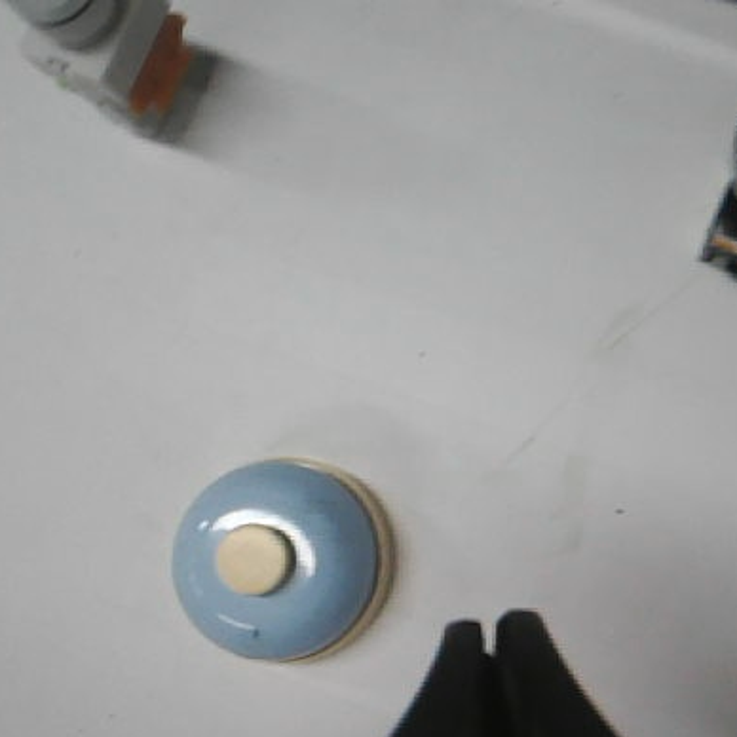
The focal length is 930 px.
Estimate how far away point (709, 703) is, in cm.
28.1
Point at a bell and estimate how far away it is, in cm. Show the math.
Pixel: (280, 559)
Edge pixels: (173, 560), (392, 560)
Span in the image = 392 − 173 = 219 px
Physical span ≈ 6.4 cm
Distance from the camera = focal length × physical span ÷ span in the image = 930 × 6.4 ÷ 219 = 27.2 cm
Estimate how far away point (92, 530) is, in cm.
30.2
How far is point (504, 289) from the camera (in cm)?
30.4
